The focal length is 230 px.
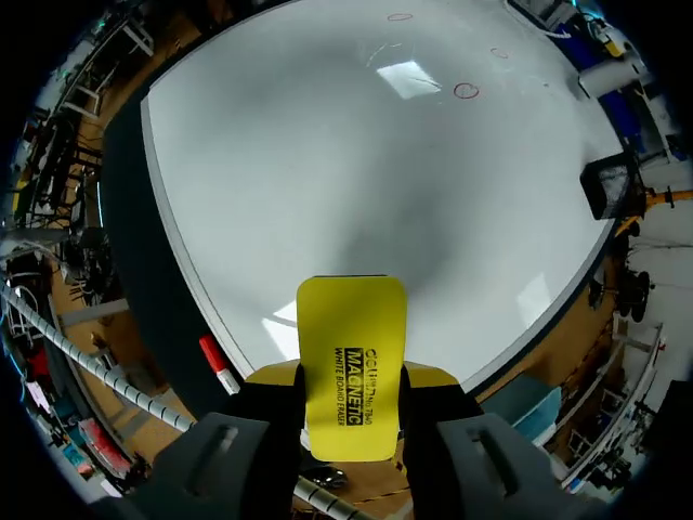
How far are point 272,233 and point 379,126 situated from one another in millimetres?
133

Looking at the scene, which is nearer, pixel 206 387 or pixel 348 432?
pixel 348 432

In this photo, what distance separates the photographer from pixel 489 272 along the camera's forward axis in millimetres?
184

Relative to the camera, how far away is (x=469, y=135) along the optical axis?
0.177 m

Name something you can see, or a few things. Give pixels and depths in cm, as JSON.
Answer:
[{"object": "red-capped marker", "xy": [218, 363], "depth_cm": 18.0}, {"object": "yellow eraser", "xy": [352, 359], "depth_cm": 9.0}]

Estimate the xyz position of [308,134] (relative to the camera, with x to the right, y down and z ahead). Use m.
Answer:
(-0.039, -0.115, 0.175)

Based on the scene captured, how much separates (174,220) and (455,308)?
0.924 feet

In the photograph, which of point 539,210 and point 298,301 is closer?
point 298,301

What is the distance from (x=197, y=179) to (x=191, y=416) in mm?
290

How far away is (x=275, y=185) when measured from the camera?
0.578 feet

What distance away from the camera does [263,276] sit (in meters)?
0.179

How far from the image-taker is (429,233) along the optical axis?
0.180m

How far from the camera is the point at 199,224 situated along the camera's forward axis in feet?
0.577

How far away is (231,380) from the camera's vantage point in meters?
0.182

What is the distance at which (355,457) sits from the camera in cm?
8.7

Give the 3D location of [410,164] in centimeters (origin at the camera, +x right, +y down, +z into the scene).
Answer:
(5.0, -8.7, 17.8)

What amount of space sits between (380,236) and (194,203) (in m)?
0.178
